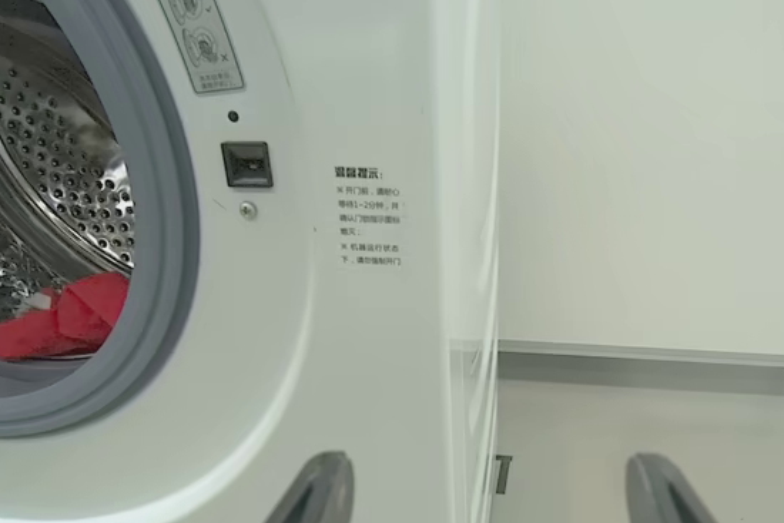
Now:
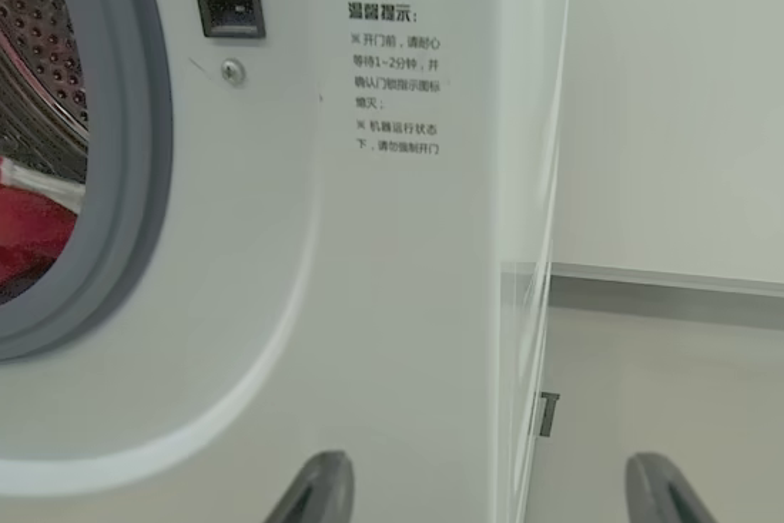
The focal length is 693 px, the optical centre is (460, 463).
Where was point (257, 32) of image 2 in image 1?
[266, 183]
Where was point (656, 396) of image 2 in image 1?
[599, 454]
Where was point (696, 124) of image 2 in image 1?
[616, 219]
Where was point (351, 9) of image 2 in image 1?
[337, 170]
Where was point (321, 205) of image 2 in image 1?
[314, 304]
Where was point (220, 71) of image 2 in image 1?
[238, 210]
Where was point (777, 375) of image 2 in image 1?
[705, 431]
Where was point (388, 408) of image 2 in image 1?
[367, 458]
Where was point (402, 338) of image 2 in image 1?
[377, 401]
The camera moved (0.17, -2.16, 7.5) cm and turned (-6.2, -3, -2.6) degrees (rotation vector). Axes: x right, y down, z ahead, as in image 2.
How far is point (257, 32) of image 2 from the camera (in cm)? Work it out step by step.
Match in image 1: (266, 183)
Lens distortion: small
Without the rotation = (266, 183) rotated by (6.2, 3, 2.6) degrees = (311, 88)
Disparity in y = 88 - 32 = 56 px
Pixels from centre = 88 - 463 = -375 px
Depth = (focal length · move down - pixels from centre · move ahead) / disparity = (693 · (-2.16) - (-375) · 7.5) / 56 = (-1496.88 - (-2812.5)) / 56 = 1315.62 / 56 = 23.5 cm
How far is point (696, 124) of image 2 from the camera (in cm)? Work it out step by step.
Match in image 1: (616, 219)
Lens distortion: small
Without the rotation = (616, 219) rotated by (6.2, 3, 2.6) degrees = (676, 136)
Disparity in x = 676 - 696 = -20 px
Pixels from centre = 676 - 460 = 216 px
Depth = (focal length · move right - pixels from centre · move ahead) / disparity = (693 · 0.17 - 216 · 7.5) / (-20) = (117.81 - 1620) / (-20) = -1502.19 / (-20) = 75.1 cm
